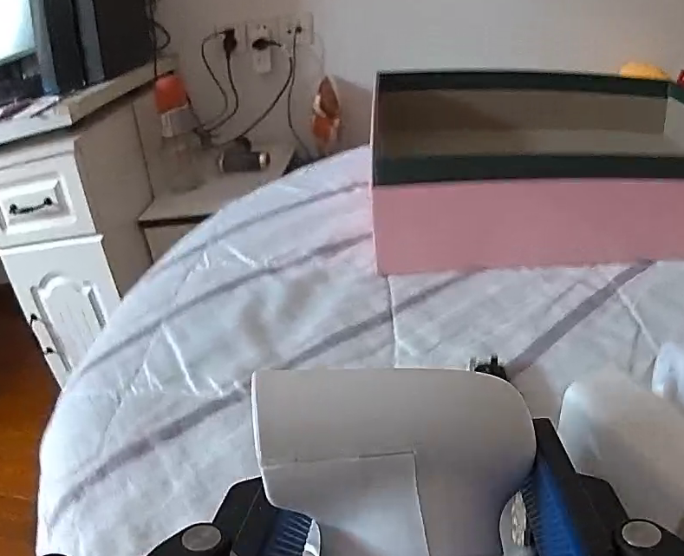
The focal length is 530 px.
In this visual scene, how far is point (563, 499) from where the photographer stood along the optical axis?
0.079 meters

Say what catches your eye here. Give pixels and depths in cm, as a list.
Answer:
- white plug adapter (385, 446): 8.5 cm

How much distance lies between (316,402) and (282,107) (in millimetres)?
1323

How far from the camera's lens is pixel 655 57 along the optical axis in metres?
1.161

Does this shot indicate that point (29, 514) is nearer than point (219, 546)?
No

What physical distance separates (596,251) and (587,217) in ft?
0.068

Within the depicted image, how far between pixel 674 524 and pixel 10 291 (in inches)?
82.01

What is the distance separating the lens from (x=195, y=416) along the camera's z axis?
0.602 feet

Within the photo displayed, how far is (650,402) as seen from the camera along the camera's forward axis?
121mm

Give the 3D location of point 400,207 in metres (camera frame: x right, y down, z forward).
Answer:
(0.027, -0.032, 0.242)

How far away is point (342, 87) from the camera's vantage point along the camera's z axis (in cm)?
129.6

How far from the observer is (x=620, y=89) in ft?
1.353

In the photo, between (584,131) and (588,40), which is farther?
(588,40)

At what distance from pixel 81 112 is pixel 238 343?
83.8 cm

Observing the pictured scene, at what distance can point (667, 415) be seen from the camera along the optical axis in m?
0.115

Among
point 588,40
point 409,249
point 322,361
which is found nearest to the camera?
point 322,361

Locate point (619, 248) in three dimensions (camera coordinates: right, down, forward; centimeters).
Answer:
(13.9, -1.6, 24.4)

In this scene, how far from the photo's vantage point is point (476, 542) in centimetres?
8.1
